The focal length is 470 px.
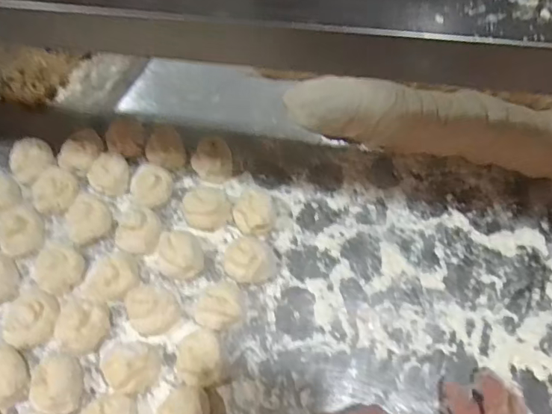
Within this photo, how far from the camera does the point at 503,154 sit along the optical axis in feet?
1.926

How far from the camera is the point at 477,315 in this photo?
505 millimetres

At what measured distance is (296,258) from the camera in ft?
1.785

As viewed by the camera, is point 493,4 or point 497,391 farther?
point 497,391

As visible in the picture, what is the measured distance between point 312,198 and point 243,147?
117mm

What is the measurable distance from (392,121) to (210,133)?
23.5cm

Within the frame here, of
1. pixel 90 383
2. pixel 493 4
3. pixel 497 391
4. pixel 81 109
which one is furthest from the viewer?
pixel 81 109

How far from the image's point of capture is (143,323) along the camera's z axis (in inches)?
18.89

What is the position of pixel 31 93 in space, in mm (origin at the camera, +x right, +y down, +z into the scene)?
(-330, -153, 628)

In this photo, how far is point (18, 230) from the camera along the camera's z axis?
1.755ft

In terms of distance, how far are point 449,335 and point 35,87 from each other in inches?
23.57

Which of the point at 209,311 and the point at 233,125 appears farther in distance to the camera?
the point at 233,125

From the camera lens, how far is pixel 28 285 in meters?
0.538

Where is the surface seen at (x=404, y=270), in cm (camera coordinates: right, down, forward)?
(14.4, 7.2, 53.1)

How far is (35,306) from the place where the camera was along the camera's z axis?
490 millimetres

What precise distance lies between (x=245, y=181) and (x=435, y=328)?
277mm

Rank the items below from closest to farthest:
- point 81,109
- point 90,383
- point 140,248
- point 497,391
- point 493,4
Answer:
point 493,4, point 497,391, point 90,383, point 140,248, point 81,109

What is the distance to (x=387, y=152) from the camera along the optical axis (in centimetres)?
59.9

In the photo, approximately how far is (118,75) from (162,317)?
14.41 inches

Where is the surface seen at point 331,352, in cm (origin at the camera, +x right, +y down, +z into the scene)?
(5.8, 15.1, 49.1)

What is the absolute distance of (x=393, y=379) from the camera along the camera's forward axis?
1.561 ft

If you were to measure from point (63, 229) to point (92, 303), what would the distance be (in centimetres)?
12.1

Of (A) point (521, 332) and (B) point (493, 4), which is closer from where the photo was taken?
(B) point (493, 4)
